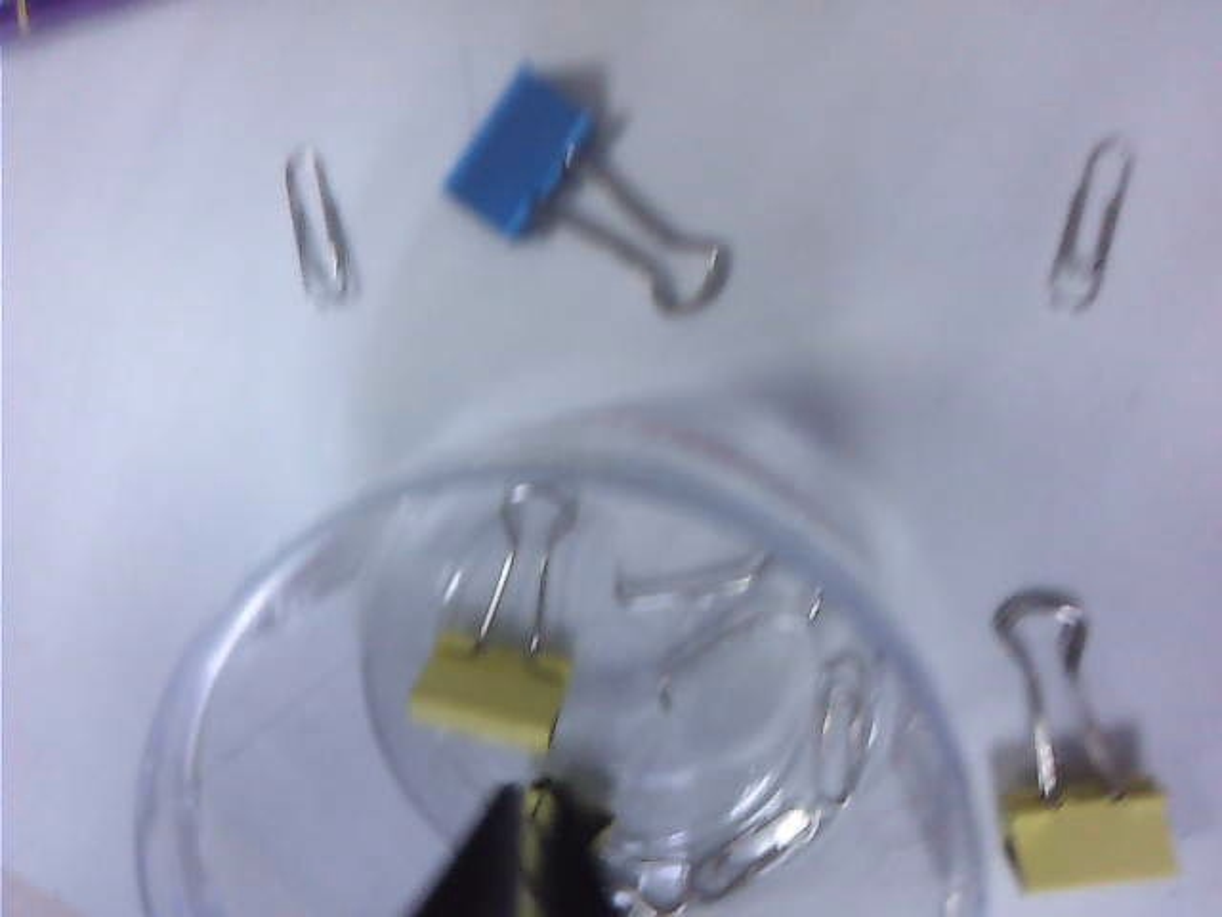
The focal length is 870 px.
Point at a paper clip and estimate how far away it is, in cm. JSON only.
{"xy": [1079, 262], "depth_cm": 14.6}
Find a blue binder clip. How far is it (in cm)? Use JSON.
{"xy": [527, 144], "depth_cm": 14.7}
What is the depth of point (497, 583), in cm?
16.4
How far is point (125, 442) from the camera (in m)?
0.170
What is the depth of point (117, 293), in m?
0.166
